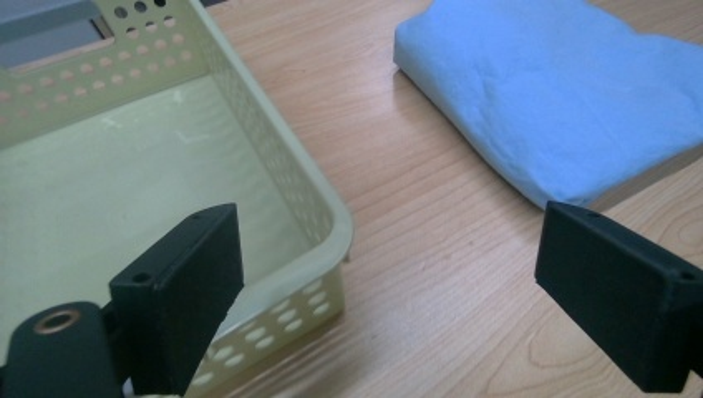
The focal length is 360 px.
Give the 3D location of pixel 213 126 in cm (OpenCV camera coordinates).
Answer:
(-11.2, -5.9, 29.1)

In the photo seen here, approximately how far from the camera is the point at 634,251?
0.068m

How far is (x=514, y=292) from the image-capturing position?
194 mm

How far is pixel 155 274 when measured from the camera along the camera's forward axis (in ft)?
0.207

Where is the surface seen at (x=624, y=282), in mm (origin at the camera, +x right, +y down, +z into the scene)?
(53, 16, 70)

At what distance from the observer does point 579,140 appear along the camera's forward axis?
0.707 ft

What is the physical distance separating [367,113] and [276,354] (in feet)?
0.617

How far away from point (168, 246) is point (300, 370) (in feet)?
0.430

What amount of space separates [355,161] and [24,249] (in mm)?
227

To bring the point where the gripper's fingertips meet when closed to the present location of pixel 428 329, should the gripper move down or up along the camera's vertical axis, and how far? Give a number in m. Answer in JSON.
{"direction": "down", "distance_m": 0.060}

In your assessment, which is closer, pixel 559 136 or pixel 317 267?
pixel 317 267

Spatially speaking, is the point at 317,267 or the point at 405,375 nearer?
the point at 317,267

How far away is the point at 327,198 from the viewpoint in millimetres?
137

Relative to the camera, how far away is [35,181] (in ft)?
0.885

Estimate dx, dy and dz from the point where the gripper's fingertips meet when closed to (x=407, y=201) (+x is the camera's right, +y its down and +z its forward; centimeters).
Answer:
(2.6, -0.6, 12.2)

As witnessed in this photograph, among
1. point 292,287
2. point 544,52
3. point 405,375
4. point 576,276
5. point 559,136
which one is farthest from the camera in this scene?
point 544,52

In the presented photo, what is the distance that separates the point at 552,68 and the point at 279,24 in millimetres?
274

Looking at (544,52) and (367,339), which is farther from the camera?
(544,52)

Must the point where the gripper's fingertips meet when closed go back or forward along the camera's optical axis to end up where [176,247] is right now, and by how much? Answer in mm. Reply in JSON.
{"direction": "back", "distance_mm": 41}

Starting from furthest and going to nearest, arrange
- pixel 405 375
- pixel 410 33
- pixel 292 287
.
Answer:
pixel 410 33 > pixel 405 375 > pixel 292 287

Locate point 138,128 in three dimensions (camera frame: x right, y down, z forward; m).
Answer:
(-0.177, -0.059, 0.297)

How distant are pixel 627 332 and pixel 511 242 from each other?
0.148 m

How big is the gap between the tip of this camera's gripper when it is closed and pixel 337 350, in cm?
10.0

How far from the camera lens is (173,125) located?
0.969 ft

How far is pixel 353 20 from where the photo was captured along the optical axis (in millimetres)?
377

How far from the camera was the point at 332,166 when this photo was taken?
25.8 cm

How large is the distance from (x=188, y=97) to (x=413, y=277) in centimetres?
25.2
